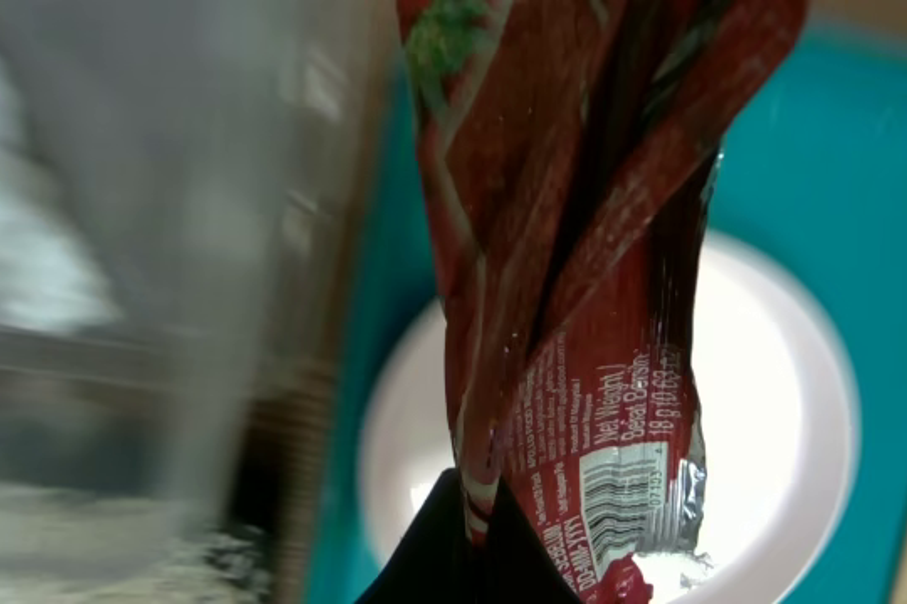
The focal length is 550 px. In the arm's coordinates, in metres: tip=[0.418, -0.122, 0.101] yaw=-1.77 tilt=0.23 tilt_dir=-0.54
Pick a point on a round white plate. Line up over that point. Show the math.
Round white plate: at (771, 369)
Spot straight below the gripper: (449, 329)
Error right in the picture: about 0.118 m
Error up in the picture: about -0.015 m
Picture right, in the arm's axes = (cos(yaw), sin(yaw)) = (cos(-1.77), sin(-1.77)) = (-0.198, -0.980)
Picture up, in the arm's axes = (-sin(yaw), cos(yaw)) = (0.980, -0.198)
Move = error right * picture right + error up * picture up = 0.118 * (-0.198, -0.980) + (-0.015) * (0.980, -0.198) = (-0.038, -0.113) m
Target = tip + move = (0.418, -0.122) + (-0.038, -0.113) = (0.380, -0.235) m
Length of the move = sqrt((-0.038)^2 + (-0.113)^2) = 0.119 m
Lined up already (within 0.02 m)? 0.119 >= 0.02, so no
